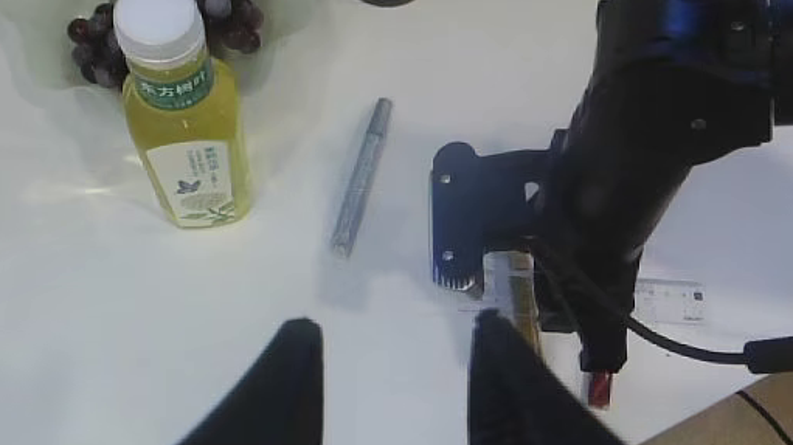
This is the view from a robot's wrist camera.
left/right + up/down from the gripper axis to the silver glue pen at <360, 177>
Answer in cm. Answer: 2.2 left, 12.8 down
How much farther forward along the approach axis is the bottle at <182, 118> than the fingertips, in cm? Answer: 28.7
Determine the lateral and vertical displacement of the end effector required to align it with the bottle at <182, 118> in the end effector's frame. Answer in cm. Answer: 11.1 left, 4.8 down
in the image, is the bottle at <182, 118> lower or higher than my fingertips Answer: higher
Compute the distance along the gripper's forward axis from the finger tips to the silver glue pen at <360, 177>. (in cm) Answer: 40.6
